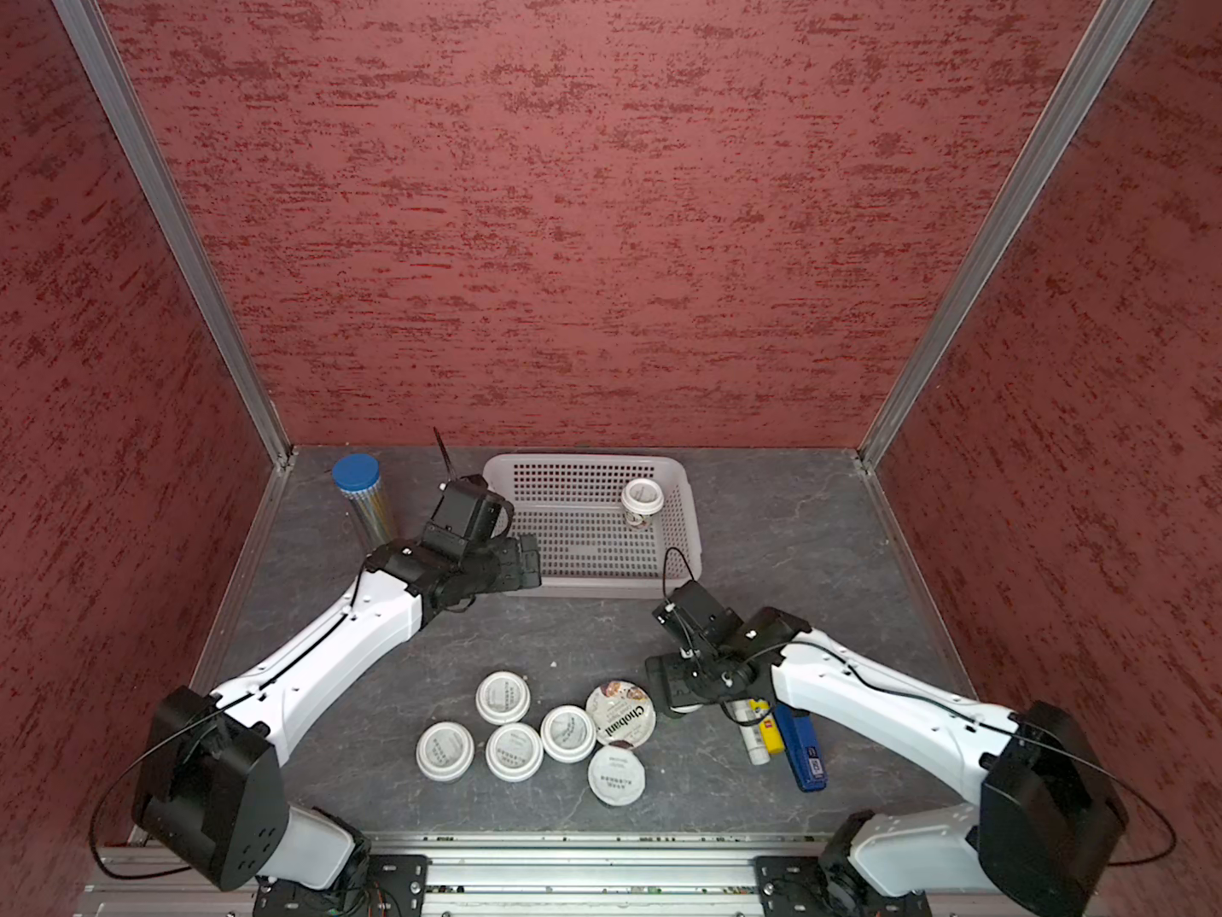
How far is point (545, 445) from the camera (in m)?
1.258
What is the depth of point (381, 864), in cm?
76.7
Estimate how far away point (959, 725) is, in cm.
46.5
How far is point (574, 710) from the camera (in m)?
0.831
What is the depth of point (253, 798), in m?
0.421
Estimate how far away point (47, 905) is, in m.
0.698
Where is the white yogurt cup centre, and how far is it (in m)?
(569, 733), 0.820 m
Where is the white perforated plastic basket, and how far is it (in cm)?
(573, 505), 113.0 cm
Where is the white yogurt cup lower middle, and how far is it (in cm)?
(514, 751), 80.0 cm
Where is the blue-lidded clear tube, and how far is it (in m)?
(358, 475), 0.911 m
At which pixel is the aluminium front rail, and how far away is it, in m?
(476, 888), 0.769 m
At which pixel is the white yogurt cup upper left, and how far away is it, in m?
(501, 697), 0.846 m
